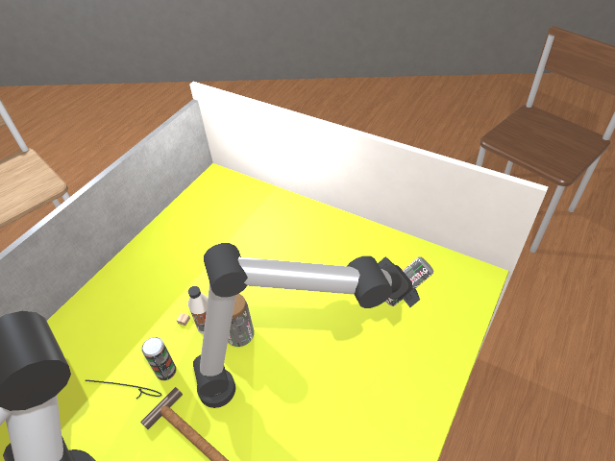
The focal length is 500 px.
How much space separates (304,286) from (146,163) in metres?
0.86

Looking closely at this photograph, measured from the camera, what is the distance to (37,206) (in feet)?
6.95

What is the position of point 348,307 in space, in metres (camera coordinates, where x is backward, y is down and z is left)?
(-1.414, 0.220, -0.117)

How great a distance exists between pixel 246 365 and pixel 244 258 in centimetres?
47.2

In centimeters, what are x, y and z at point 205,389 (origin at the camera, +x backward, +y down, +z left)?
(-116.3, 37.0, 23.8)

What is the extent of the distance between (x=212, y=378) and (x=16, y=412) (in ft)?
1.34

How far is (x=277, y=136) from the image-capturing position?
160.0 centimetres

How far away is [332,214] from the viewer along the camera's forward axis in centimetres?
166.7

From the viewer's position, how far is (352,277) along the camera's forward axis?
951 millimetres

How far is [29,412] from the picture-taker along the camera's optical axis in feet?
2.81

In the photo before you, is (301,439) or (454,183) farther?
(454,183)

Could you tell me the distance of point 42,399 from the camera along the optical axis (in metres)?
0.83

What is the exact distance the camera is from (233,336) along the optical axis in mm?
1303

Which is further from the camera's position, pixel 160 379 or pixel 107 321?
pixel 107 321

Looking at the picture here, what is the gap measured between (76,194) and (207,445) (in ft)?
2.49

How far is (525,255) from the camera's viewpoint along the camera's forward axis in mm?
2371
